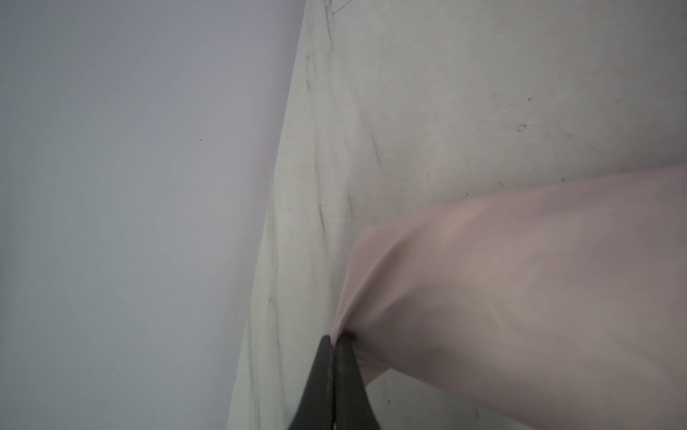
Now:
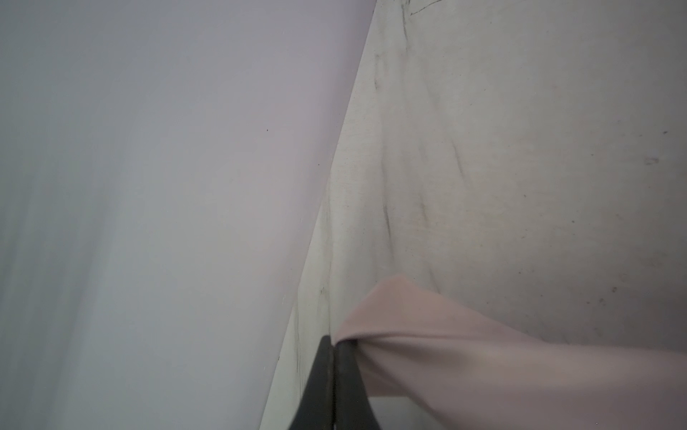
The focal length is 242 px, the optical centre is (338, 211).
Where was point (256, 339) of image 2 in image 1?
[209, 362]
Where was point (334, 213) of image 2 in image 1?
[278, 218]
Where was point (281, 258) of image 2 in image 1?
[230, 272]
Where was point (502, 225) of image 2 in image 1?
[412, 207]
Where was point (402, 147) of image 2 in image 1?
[330, 143]
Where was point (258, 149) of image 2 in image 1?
[191, 160]
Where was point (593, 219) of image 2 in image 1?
[482, 190]
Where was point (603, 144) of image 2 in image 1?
[485, 117]
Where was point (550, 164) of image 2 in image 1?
[446, 142]
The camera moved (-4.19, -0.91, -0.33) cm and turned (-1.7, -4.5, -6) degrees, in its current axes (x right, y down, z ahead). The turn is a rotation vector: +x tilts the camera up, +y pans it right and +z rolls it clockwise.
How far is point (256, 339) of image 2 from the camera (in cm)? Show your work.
Same point in image 1: (209, 362)
Lens distortion: small, but non-square pixels can throw off triangulation
Depth ≈ 30.9 cm
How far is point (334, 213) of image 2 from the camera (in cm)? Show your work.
Same point in image 1: (278, 218)
Lens distortion: small
Corrected for the turn = (278, 218) rotated by (1.7, 4.5, 6) degrees = (298, 206)
Shift in x = 298 − 334 = -36 px
Pixels from centre = 298 − 338 = -40 px
Depth = (focal length × move right − pixels from centre × move ahead) ÷ shift = (242 × (-4.19) − (-40) × (-0.33)) ÷ (-36) = (-1013.98 − 13.2) ÷ (-36) = -1027.18 ÷ (-36) = 28.5 cm
